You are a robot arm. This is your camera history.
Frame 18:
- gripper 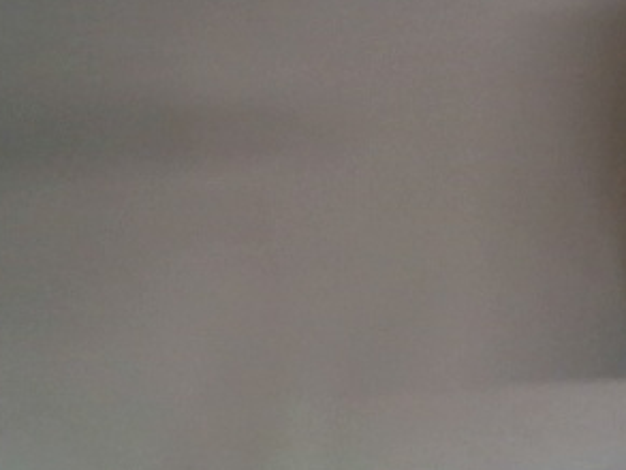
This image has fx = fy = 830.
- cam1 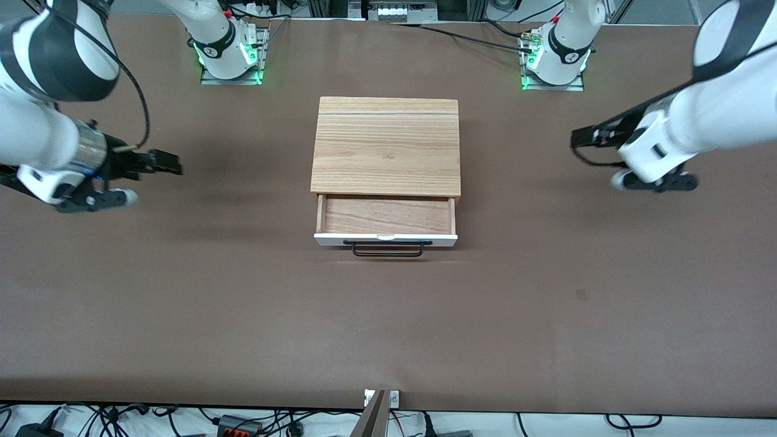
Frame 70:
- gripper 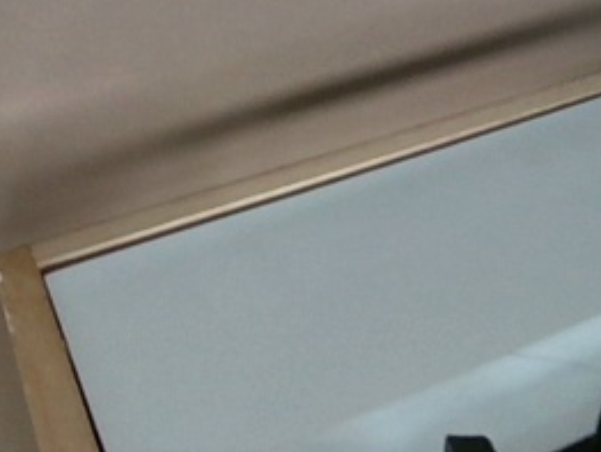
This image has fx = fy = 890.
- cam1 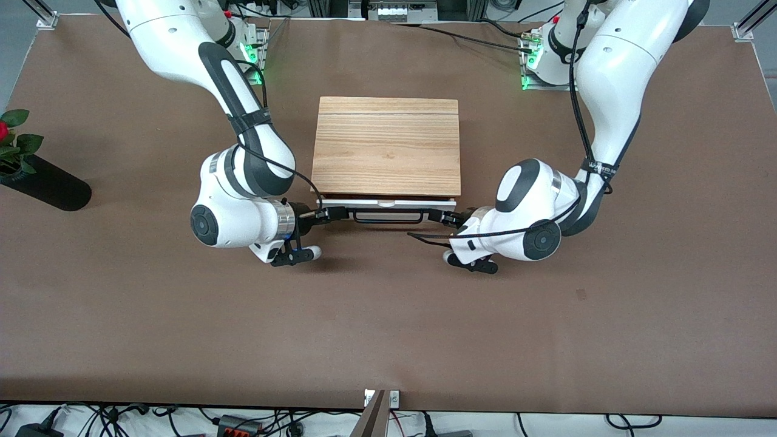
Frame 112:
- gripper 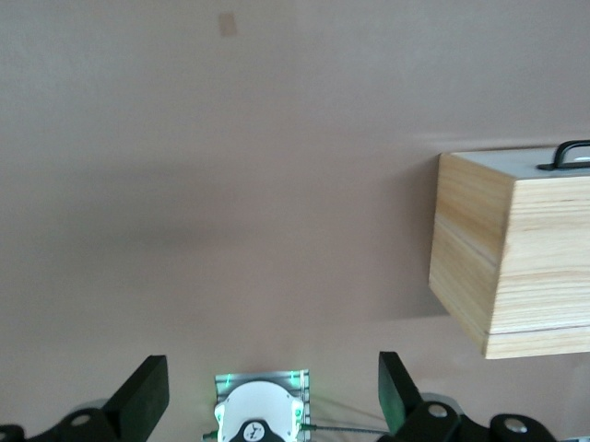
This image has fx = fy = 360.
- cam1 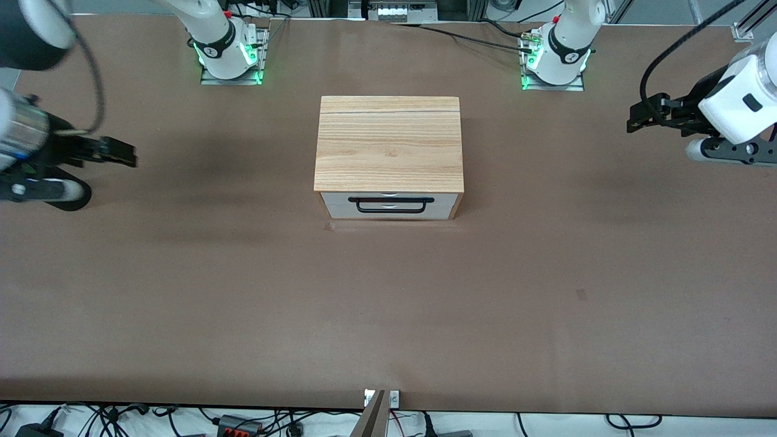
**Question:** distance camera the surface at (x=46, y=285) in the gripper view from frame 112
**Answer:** about 62.8 cm

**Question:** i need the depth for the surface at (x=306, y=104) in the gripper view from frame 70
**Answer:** about 26.8 cm

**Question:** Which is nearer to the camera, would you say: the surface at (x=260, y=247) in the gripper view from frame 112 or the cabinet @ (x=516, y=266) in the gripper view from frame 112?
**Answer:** the cabinet @ (x=516, y=266) in the gripper view from frame 112

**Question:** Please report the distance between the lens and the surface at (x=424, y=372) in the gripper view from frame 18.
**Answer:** about 60.4 cm

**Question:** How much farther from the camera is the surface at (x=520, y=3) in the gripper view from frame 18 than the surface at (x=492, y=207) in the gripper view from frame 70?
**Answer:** 21.3 cm

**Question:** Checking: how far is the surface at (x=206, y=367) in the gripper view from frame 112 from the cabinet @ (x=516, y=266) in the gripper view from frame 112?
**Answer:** about 57.4 cm

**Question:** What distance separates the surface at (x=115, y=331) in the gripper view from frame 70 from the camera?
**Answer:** about 22.5 cm

